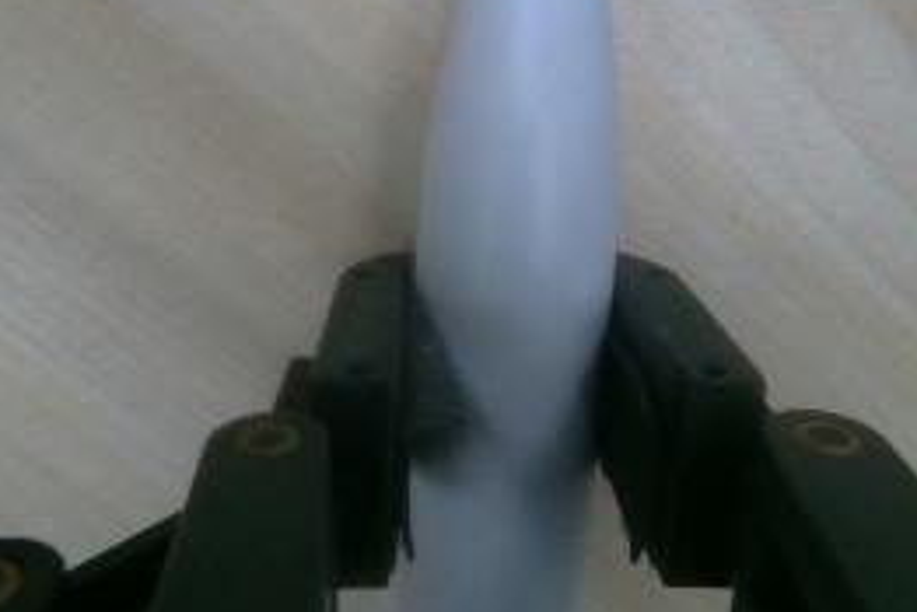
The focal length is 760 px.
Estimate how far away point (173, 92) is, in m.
0.110
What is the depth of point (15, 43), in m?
0.108
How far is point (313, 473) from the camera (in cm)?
6.5
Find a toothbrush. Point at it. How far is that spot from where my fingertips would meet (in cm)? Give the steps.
Where the fingertips would meet: at (489, 306), depth ≈ 11.2 cm
Toothbrush: at (516, 246), depth ≈ 8.3 cm
Forward = object depth - fingertip depth = 8.3 - 11.2 = -2.9 cm
Right of the fingertips ≈ 0.1 cm
Down from the fingertips ≈ -0.8 cm
Total distance = √(forward² + right² + down²) = √((-2.9)² + 0.1² + (-0.8)²) = 3.0 cm
